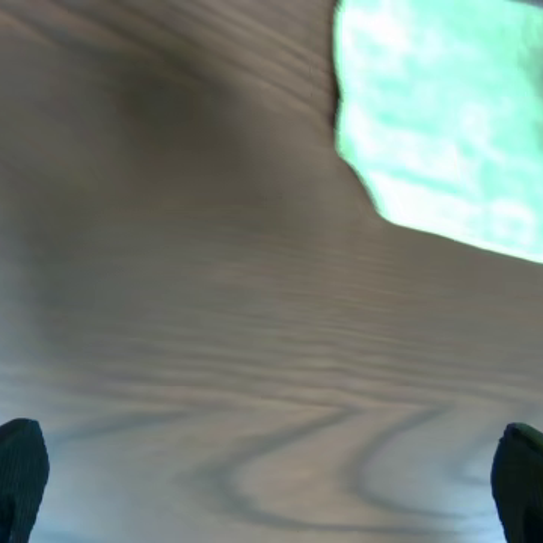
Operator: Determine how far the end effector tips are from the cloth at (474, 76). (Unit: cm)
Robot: 39.6 centimeters from the fingertips.
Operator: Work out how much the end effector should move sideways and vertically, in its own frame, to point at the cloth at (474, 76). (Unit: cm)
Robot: It's 17.0 centimeters right and 4.1 centimeters up in the gripper's frame.
